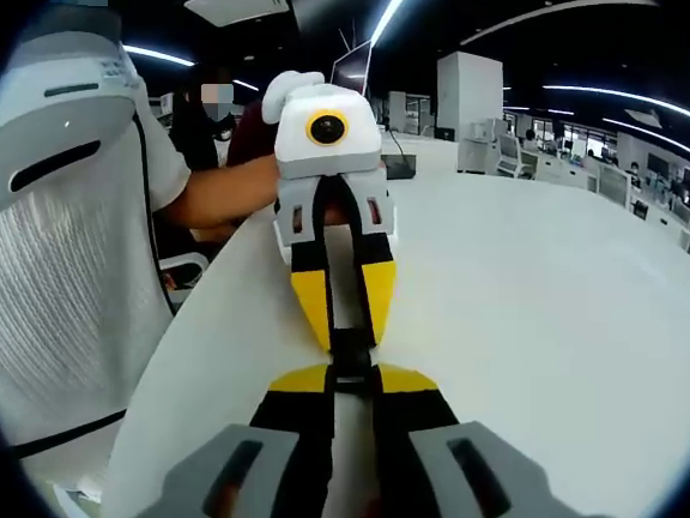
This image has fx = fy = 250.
<question>Between the spot at pixel (479,232) and the spot at pixel (324,102), which is nearer the lens?</question>
<answer>The spot at pixel (324,102) is nearer.</answer>
<question>distance camera the spot at pixel (303,294)
Answer in m. Round it.</question>
<answer>It's about 0.15 m away.</answer>
<question>Give me the range from the camera to the spot at pixel (488,401). Answer in m. Round it.</question>
<answer>About 0.11 m from the camera.</answer>
<question>From where this photo was taken, how far away is the spot at pixel (169,215)? Answer in m. Round it.</question>
<answer>The spot at pixel (169,215) sits about 0.34 m away.</answer>
<question>How much distance lies between the spot at pixel (479,232) and the spot at pixel (488,401), point to point? Answer in m. Round it.</question>
<answer>About 0.24 m.</answer>
<question>Along the viewing direction, how far away is the spot at pixel (336,444)? Answer in m. Round it.</question>
<answer>The depth is 0.10 m.</answer>
<question>Say the depth of the spot at pixel (383,44). Answer in m. Round it.</question>
<answer>3.46 m, roughly.</answer>
